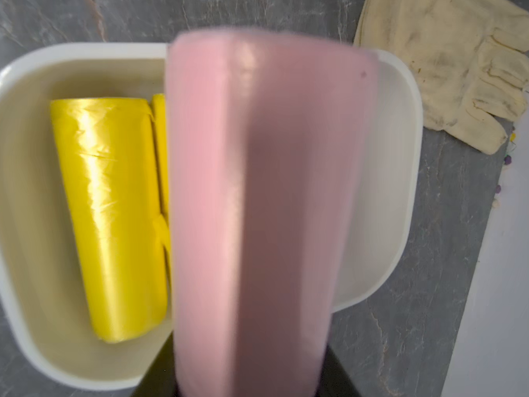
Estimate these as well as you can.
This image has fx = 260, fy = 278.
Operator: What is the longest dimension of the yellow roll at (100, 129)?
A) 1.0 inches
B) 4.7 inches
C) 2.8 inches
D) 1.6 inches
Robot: B
